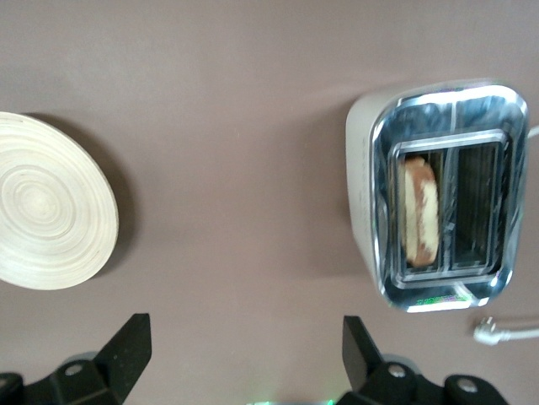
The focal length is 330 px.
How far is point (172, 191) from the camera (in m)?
0.539
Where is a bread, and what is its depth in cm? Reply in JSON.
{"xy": [418, 197], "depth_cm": 32.5}
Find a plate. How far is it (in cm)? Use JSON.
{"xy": [59, 210], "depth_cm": 53.1}
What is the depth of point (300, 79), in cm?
47.5
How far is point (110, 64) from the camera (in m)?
0.480
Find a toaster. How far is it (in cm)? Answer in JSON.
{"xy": [465, 128], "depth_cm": 31.1}
